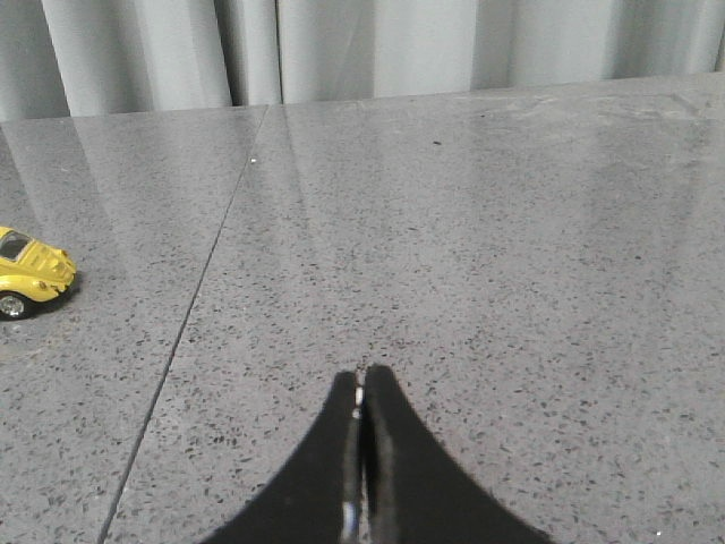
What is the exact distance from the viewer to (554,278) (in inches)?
11.41

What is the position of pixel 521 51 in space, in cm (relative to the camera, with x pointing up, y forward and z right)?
(25.0, 67.7, 19.6)

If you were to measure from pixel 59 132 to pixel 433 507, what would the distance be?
2.112ft

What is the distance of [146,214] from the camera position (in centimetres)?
39.2

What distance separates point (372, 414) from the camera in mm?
92

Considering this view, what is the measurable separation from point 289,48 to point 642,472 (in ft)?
1.873

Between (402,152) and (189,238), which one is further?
(402,152)

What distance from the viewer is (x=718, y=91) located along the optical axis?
0.603m

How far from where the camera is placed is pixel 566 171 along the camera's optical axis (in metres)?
0.422

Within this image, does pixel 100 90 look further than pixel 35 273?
Yes

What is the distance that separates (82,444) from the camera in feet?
0.678

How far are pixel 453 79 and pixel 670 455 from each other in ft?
1.826

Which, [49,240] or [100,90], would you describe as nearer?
[49,240]

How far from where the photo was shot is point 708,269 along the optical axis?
290mm

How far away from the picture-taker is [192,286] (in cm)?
30.3

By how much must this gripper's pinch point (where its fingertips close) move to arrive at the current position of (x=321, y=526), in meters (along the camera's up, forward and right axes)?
(0.002, -0.053, -0.007)

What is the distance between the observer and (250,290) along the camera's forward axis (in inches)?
11.61

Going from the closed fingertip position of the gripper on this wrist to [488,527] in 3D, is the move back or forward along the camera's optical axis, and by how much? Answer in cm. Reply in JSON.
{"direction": "back", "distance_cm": 5.4}

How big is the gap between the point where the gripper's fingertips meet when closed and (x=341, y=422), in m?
0.028

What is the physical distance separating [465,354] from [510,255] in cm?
9.3

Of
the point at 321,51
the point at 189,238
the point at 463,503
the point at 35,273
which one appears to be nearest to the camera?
the point at 463,503

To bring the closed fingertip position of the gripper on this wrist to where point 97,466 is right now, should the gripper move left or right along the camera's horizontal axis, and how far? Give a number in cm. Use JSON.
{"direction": "left", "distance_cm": 9.5}

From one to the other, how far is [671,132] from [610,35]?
229mm

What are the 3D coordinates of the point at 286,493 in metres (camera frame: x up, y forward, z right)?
(-0.030, 0.071, -0.009)

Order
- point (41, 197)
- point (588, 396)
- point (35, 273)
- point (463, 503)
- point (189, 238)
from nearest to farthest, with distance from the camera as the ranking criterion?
point (463, 503) < point (588, 396) < point (35, 273) < point (189, 238) < point (41, 197)

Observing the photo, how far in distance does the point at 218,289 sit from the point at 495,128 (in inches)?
13.30

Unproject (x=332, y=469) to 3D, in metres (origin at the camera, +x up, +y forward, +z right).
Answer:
(-0.029, 0.077, -0.004)
